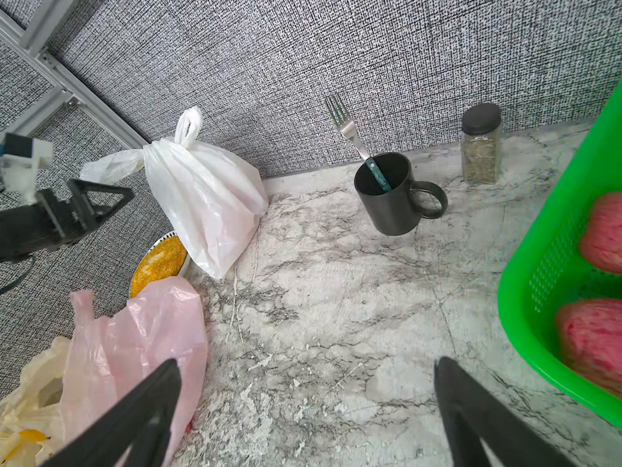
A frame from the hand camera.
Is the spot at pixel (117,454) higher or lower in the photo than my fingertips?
lower
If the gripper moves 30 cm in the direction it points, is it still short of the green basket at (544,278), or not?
no
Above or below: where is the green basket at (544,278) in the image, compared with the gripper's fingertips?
above
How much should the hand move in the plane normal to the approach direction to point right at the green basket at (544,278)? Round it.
0.23 m right and 0.07 m down
